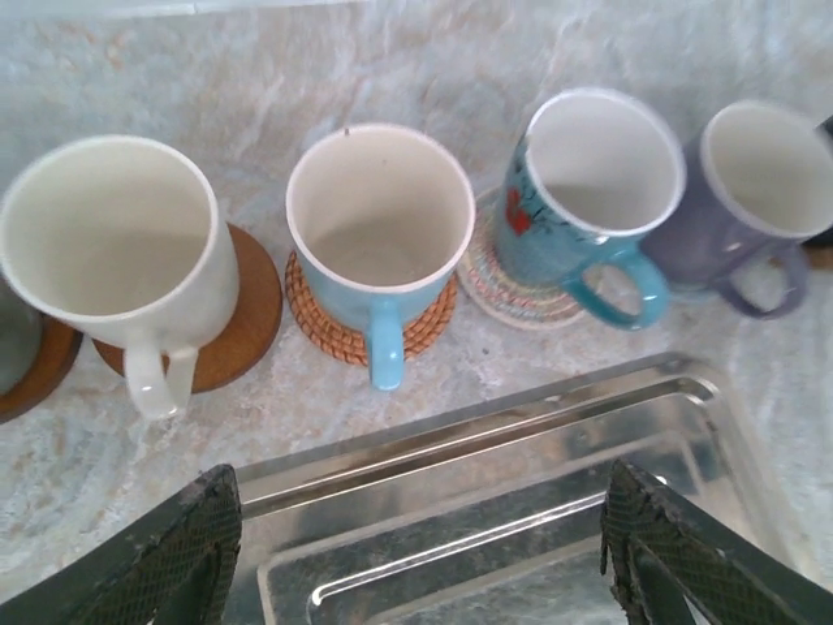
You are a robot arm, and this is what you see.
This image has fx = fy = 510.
From the hand's current position, the brown coaster located at x=250, y=309 is to the left.
From the fingertips, the distance to the woven orange coaster located at x=426, y=332 comes to 0.223 m.
The remaining forward travel before the fingers are even with the white cup located at x=124, y=254 is 0.173 m.
The lateral correction needed for the white cup located at x=124, y=254 is to the left.
Laterally, the light blue cup located at x=379, y=233 lies away from the gripper tips by 0.025 m left.
